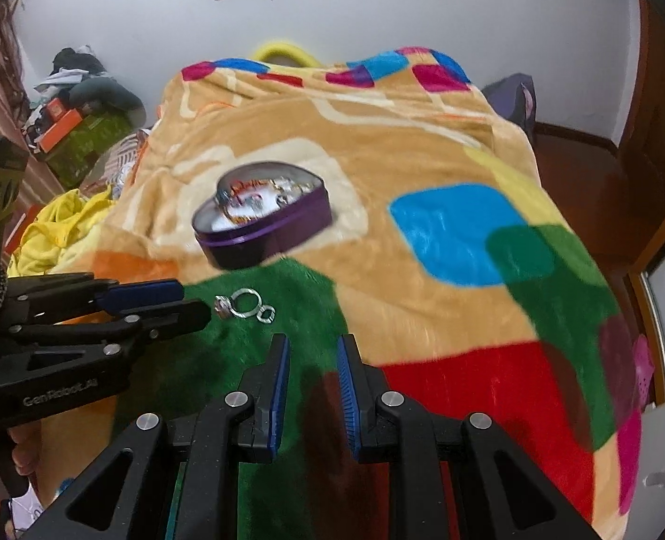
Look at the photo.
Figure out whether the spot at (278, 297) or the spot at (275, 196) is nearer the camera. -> The spot at (278, 297) is the nearer one.
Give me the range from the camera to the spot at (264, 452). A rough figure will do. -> I'd say 6 centimetres.
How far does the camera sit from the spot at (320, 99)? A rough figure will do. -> Roughly 34 centimetres.
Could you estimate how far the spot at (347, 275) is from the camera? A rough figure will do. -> Around 18 centimetres.
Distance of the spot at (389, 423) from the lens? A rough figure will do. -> About 7 centimetres from the camera.
